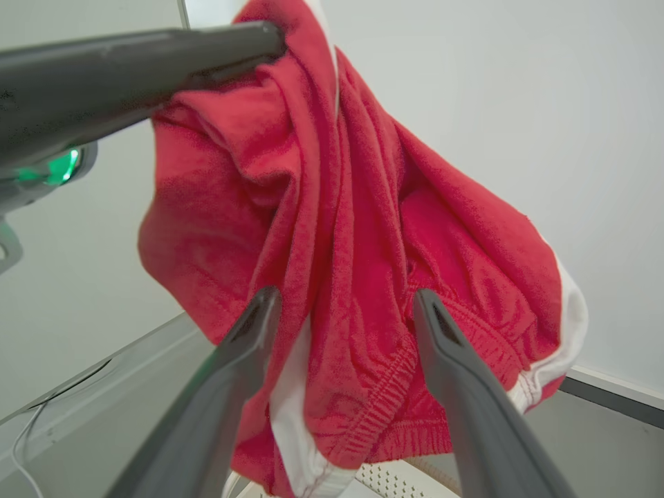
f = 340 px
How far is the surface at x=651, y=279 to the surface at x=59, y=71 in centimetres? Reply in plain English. 68.9 centimetres or so.
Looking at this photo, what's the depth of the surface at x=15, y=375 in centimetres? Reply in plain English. It's 58.3 centimetres away.
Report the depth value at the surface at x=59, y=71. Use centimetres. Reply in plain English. Looks like 8.0 centimetres.
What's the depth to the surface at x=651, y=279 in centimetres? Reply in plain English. It's about 48.0 centimetres away.
